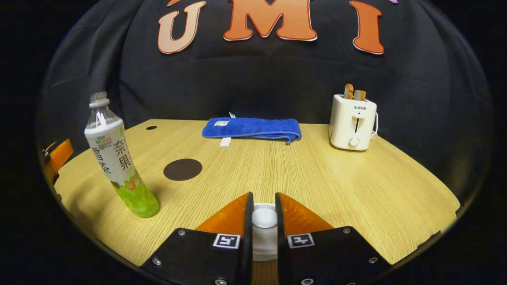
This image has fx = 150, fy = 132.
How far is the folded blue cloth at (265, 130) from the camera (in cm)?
55.6
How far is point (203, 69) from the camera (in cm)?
61.1
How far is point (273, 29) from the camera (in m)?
0.504
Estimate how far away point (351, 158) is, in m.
0.377
